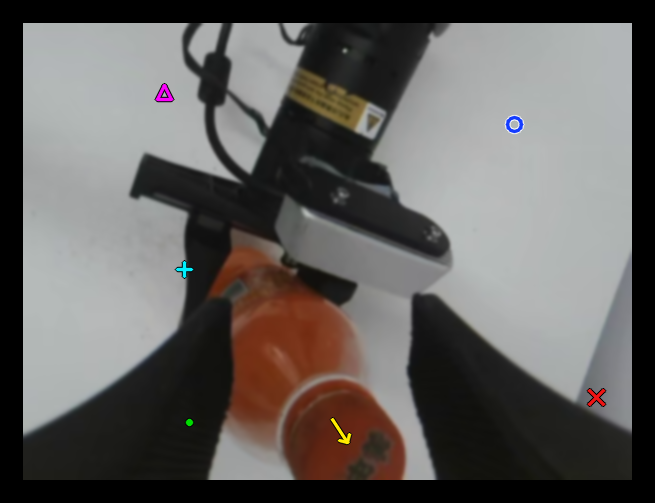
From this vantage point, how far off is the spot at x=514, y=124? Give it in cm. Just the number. 41.2
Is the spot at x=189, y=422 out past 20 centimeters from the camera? no
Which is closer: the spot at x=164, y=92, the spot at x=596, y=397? spot at x=164, y=92
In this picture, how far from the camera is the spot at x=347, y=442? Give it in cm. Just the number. 11.1
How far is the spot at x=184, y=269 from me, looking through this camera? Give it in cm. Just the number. 33.4
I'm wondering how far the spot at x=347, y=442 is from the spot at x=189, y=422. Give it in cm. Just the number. 4.2
